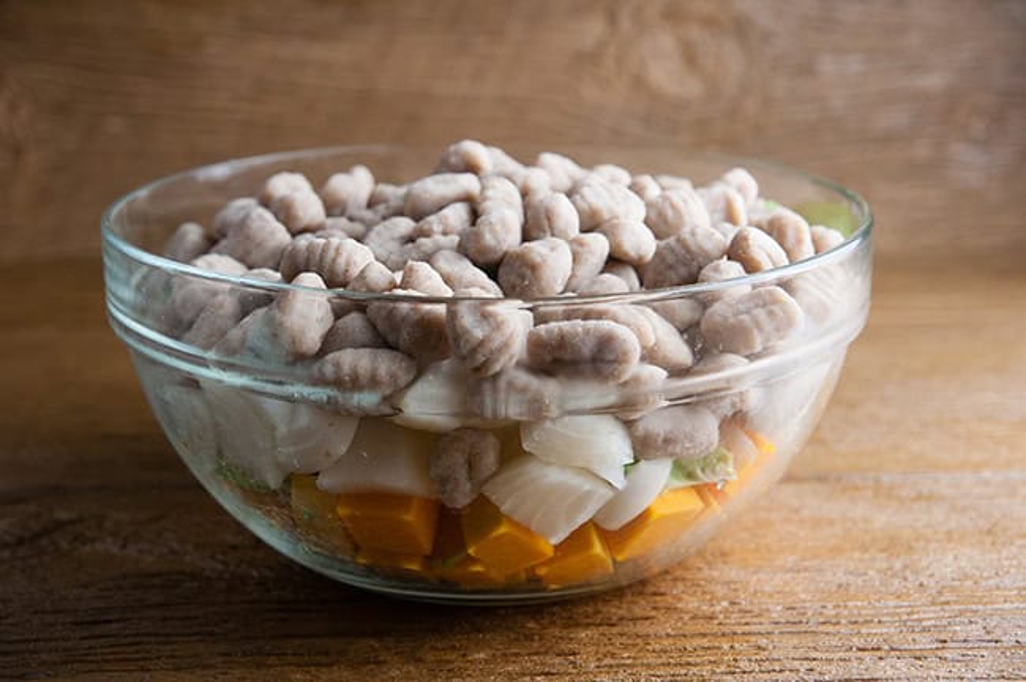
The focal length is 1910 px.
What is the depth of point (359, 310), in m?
0.523
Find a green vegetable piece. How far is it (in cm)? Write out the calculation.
Position in the image: (703, 469)
Edges: (666, 483), (733, 461)
Apparent size = √((733 - 666)² + (483 - 461)²) = 71 px
Real size ≈ 2.0 cm
Depth = focal length · real size / apparent size = 1910 · 2.0 / 71 = 53.8 cm
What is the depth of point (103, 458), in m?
0.715
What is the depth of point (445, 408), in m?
0.513
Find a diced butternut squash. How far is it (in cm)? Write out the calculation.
Position in the image: (390, 521)
Edges: (337, 510), (434, 531)
Apparent size = √((434 - 337)² + (531 - 510)²) = 99 px
Real size ≈ 2.8 cm
Depth = focal length · real size / apparent size = 1910 · 2.8 / 99 = 54.0 cm
